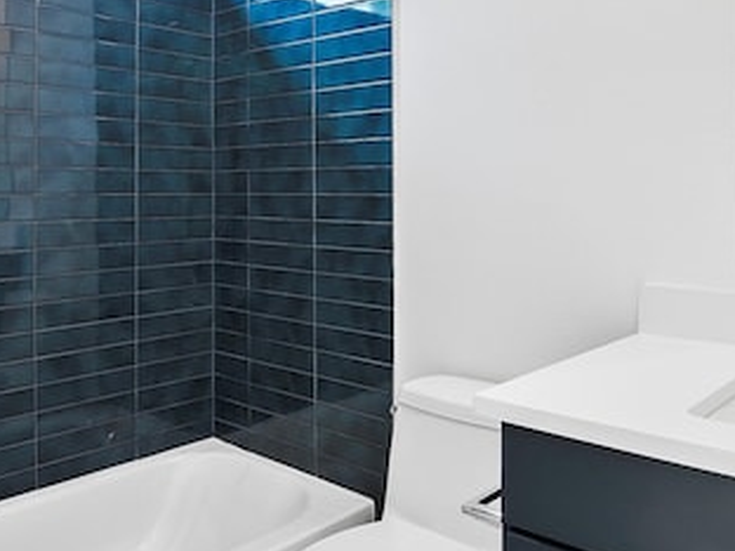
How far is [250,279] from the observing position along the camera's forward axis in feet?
7.91

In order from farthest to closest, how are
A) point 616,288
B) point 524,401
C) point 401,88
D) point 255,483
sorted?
point 255,483 > point 401,88 > point 616,288 > point 524,401

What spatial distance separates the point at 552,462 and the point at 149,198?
66.0 inches

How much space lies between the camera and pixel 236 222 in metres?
2.44

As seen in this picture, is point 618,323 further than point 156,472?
No

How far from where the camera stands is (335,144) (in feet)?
6.88

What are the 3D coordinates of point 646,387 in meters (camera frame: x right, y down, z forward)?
(0.42, 0.17, 1.15)

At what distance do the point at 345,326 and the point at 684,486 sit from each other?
1.30 meters

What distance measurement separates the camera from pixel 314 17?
2113 mm

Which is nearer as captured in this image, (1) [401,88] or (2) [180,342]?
(1) [401,88]

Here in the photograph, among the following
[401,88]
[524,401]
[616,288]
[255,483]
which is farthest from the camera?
[255,483]

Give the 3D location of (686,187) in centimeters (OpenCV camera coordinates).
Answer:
(64, -18, 148)

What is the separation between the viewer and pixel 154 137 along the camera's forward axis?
234 cm

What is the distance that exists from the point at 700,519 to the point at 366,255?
1.26 m

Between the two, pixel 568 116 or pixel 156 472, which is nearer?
pixel 568 116

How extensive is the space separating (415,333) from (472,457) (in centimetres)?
42

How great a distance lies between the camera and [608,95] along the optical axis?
5.11ft

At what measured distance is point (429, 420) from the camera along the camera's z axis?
1.74 meters

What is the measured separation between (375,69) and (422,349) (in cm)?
75

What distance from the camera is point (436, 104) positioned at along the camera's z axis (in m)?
1.87

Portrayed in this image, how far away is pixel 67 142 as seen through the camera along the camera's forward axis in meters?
2.14

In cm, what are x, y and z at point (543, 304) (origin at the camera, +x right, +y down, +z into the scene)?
(40, 6, 173)

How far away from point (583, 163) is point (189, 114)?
1343 mm
